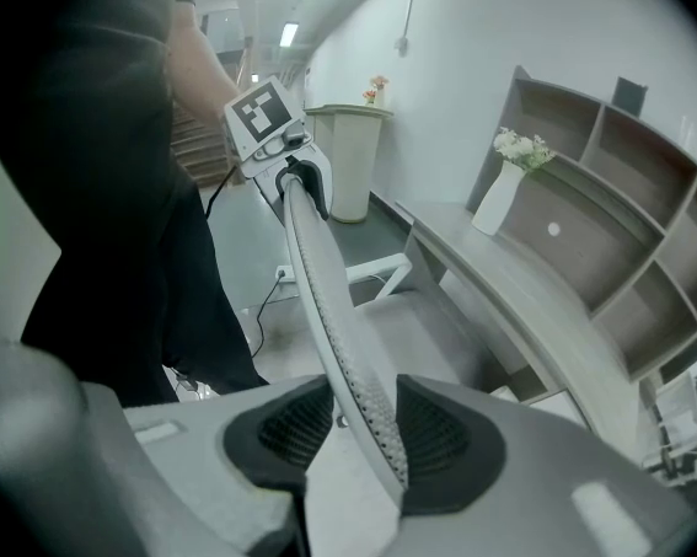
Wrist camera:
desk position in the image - (524, 304)
